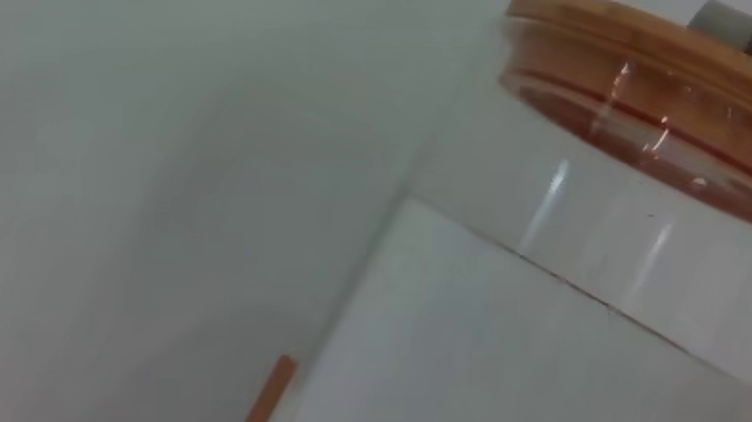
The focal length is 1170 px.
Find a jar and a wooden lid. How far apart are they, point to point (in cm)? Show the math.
Jar: at (609, 252), depth ≈ 37.2 cm
Wooden lid: at (655, 93), depth ≈ 36.6 cm
Difference across the image ≈ 5.2 cm
Depth difference = 37.2 - 36.6 = 0.6 cm
Straight-line distance = √(difference across the image² + depth difference²) = √(5.2² + 0.6²) = 5.2 cm
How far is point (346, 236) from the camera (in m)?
0.540
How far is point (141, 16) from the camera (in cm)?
51.5
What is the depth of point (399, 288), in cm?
39.1
